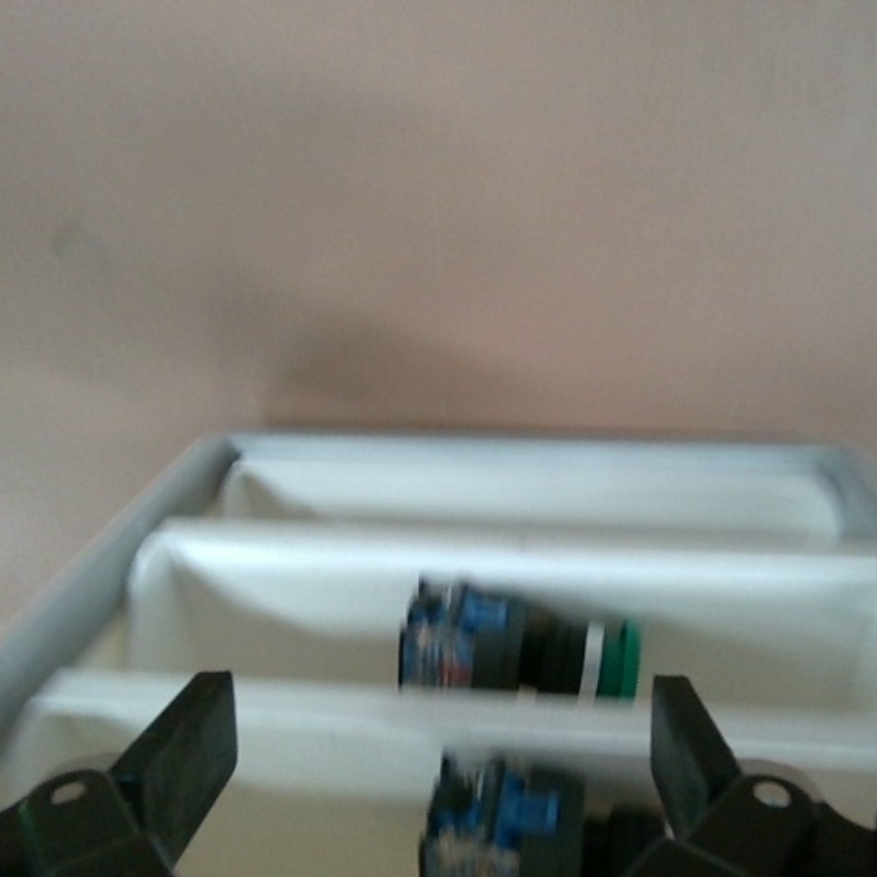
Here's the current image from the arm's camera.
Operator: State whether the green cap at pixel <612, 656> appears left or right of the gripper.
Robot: Relative to the gripper, the green cap at pixel <612, 656> is on the right.
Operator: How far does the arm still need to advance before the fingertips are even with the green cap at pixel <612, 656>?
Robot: The green cap at pixel <612, 656> lies ahead of the gripper tips, along the gripper axis, by 5.6 cm.
